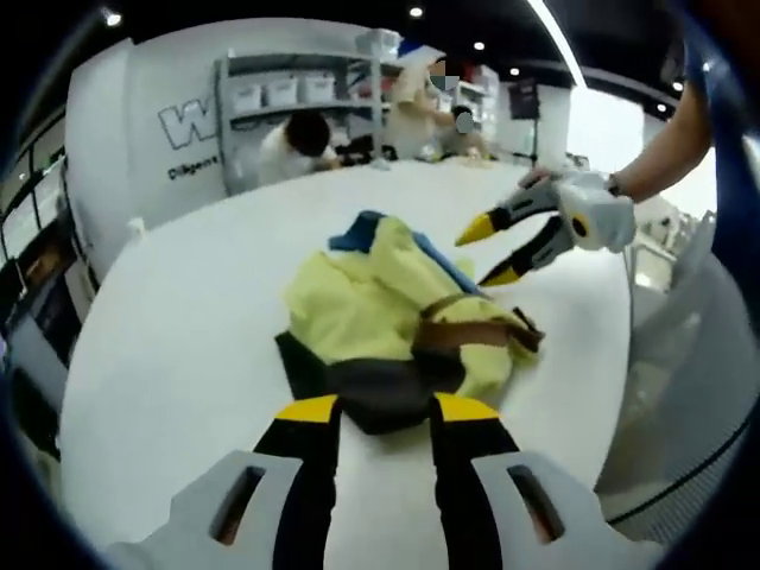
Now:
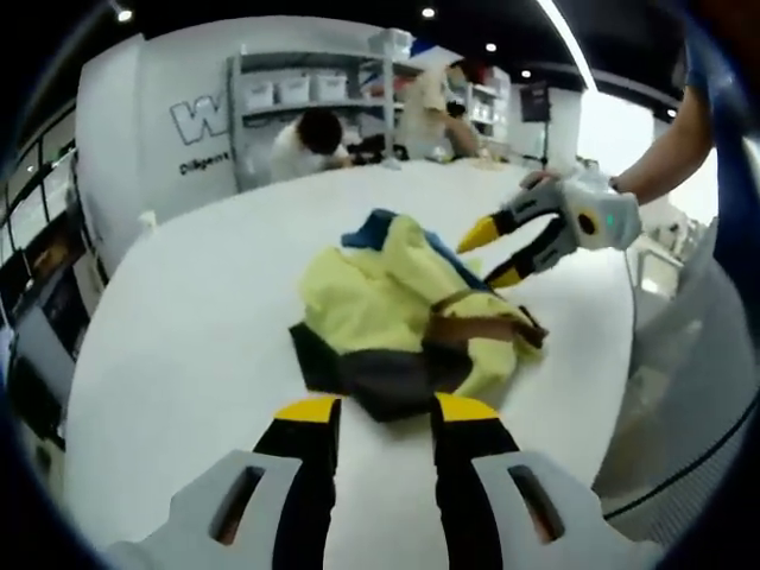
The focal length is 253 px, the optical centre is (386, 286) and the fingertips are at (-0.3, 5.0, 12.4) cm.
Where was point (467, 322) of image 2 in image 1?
[458, 327]
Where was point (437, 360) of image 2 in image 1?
[428, 369]
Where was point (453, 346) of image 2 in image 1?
[445, 352]
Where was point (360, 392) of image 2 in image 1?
[348, 404]
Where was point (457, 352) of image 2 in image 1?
[450, 358]
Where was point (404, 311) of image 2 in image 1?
[393, 317]
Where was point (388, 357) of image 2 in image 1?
[376, 366]
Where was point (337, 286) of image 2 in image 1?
[323, 292]
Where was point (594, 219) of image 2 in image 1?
[585, 223]
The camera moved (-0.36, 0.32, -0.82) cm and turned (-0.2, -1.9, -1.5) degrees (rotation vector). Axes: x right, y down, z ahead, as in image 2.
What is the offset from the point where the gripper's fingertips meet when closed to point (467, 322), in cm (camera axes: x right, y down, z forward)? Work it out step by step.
Match in image 1: (458, 327)
Lens distortion: small
Without the rotation = (458, 327) rotated by (0.2, 1.9, 1.5) degrees = (466, 328)
Shift in y = 328 - 322 = 6 px, too small to triangulate
Depth ≈ 17.8 cm
Right of the camera ≈ 5.9 cm
Down from the camera ≈ 2.6 cm
From the fingertips = (right, down, depth) - fingertips = (5.9, 2.6, 17.8) - (-0.3, 5.0, 12.4) = (6.2, -2.4, 5.4) cm
Between the fingers? no
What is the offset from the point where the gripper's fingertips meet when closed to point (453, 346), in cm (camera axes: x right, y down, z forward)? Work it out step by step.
Match in image 1: (445, 352)
Lens distortion: small
Without the rotation = (445, 352) rotated by (0.2, 1.9, 1.5) degrees = (452, 353)
Shift in y = 353 - 346 = 7 px, too small to triangulate
Depth ≈ 17.3 cm
Right of the camera ≈ 4.8 cm
Down from the camera ≈ 4.3 cm
From the fingertips = (right, down, depth) - fingertips = (4.8, 4.3, 17.3) - (-0.3, 5.0, 12.4) = (5.1, -0.7, 4.9) cm
Between the fingers? no
